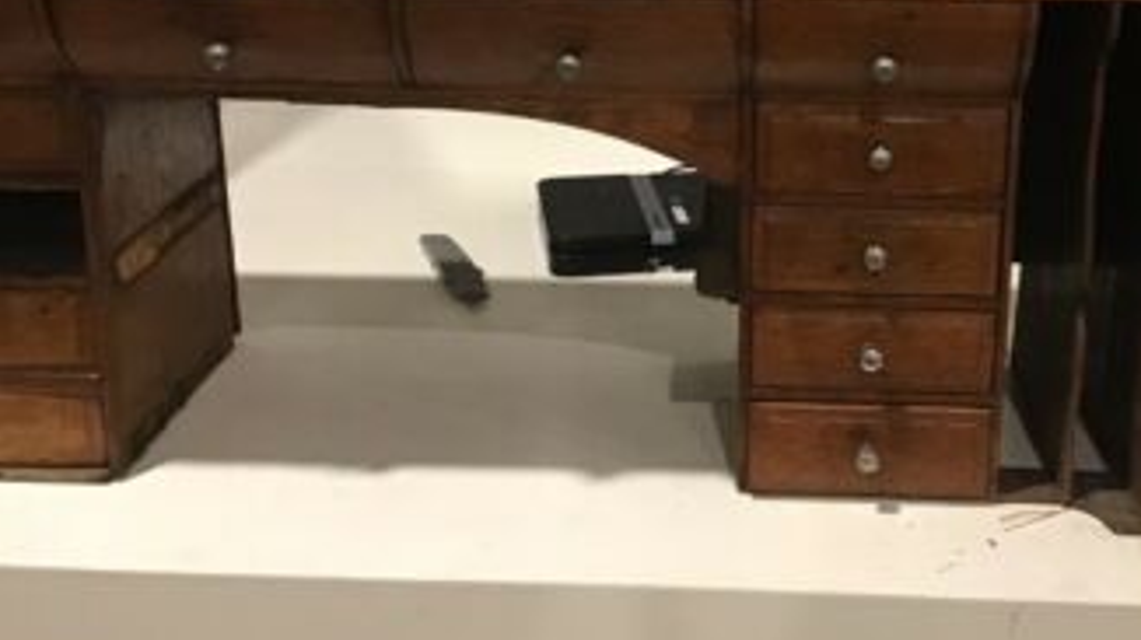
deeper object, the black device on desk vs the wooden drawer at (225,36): black device on desk
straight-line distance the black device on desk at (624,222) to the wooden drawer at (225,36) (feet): 2
